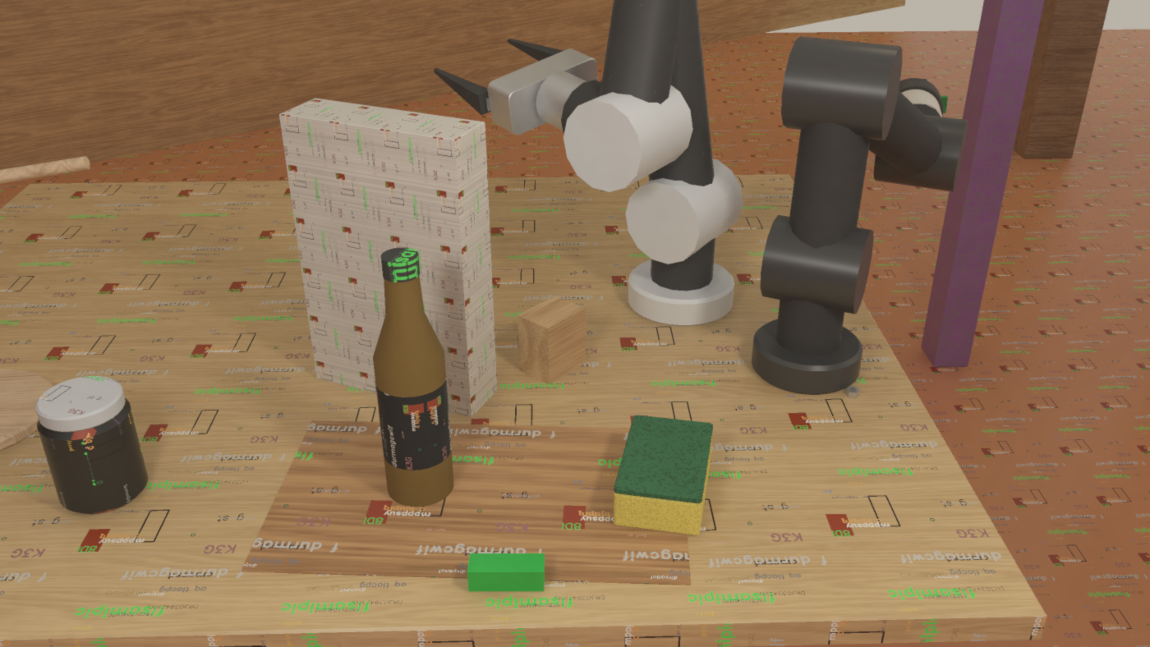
1. Do you know how wide the sponge at 664,474 is?
3 inches
2. Can you estimate how far the block at 506,572 is from the sponge at 664,474?
6 inches
3. distance camera the sponge at 664,474
35 inches
4. In terms of depth, which comes first from the camera: the block at 506,572 or the box at 380,206?
The block
